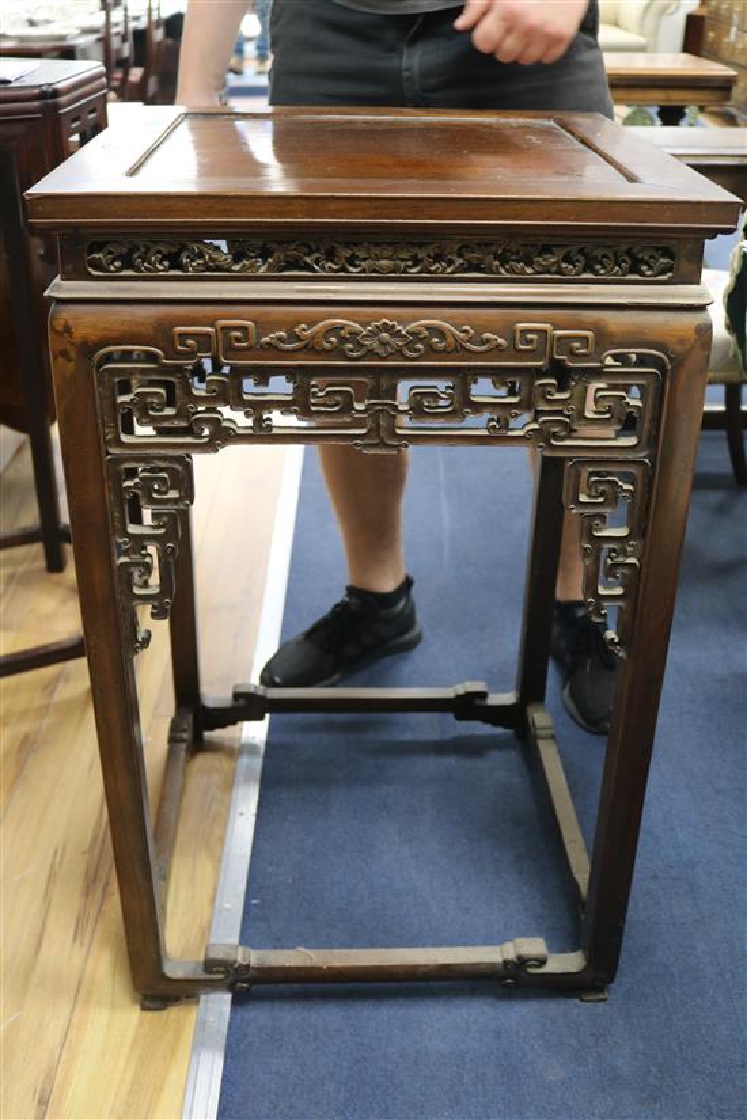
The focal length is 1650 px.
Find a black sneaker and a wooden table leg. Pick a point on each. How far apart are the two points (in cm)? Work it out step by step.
Black sneaker: pixel (345, 640), depth ≈ 223.7 cm
Wooden table leg: pixel (105, 644), depth ≈ 149.4 cm
Gap in the image plane ≈ 20.7 cm
Depth gap = 223.7 - 149.4 = 74.3 cm
Distance = √(gap in the image plane² + depth gap²) = √(20.7² + 74.3²) = 77.1 cm
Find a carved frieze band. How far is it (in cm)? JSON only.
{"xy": [387, 259], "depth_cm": 137.0}
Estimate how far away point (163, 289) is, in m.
1.364
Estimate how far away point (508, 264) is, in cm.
137.8
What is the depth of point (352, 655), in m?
2.241
